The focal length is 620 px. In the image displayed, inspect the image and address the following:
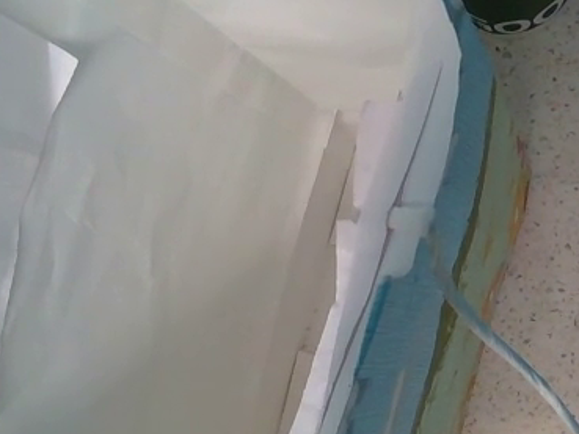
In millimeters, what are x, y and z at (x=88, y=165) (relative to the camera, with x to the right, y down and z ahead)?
(-71, -18, 226)

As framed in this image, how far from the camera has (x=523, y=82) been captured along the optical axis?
35.8 centimetres

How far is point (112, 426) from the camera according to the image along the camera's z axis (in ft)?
0.830

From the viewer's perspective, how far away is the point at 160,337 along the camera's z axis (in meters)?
0.276

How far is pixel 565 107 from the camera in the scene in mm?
345

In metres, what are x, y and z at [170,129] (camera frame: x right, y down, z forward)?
(-0.048, -0.035, 0.256)

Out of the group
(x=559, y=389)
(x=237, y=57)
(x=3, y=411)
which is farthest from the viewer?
(x=559, y=389)

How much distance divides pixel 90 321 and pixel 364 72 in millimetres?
155

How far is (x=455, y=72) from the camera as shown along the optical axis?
0.379 feet

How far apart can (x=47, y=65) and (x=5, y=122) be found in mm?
23

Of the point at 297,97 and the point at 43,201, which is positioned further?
the point at 297,97

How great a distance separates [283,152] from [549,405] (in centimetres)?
20.0

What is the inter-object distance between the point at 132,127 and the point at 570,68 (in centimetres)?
24.9

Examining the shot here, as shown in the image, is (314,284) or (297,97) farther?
(314,284)

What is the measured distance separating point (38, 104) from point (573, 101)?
0.279 m

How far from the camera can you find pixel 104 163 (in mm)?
233

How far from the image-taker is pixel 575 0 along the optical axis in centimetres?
35.3

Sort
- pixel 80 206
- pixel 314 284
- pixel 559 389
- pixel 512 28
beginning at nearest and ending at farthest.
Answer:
pixel 80 206 → pixel 559 389 → pixel 512 28 → pixel 314 284

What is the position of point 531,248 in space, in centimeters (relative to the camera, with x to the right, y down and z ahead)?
(13.7, 1.8, 34.0)

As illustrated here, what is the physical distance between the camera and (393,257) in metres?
0.115

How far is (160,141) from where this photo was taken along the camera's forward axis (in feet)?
0.833

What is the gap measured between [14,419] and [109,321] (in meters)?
0.051
